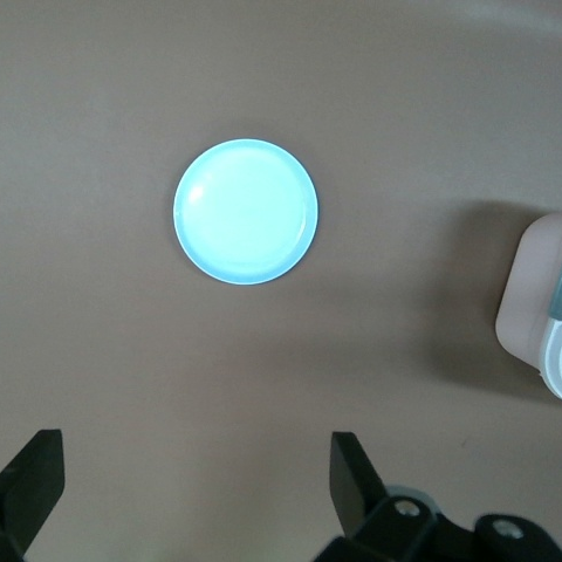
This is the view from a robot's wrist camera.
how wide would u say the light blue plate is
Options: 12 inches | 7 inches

7 inches

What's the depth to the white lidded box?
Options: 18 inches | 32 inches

18 inches

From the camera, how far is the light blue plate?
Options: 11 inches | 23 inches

23 inches

